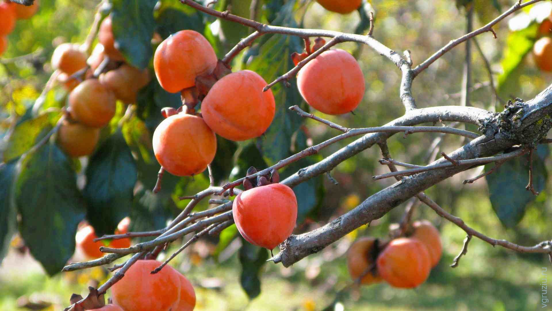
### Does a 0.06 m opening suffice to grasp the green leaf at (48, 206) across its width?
no

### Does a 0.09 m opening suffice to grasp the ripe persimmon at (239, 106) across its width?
yes

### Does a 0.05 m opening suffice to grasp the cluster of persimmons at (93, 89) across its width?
no

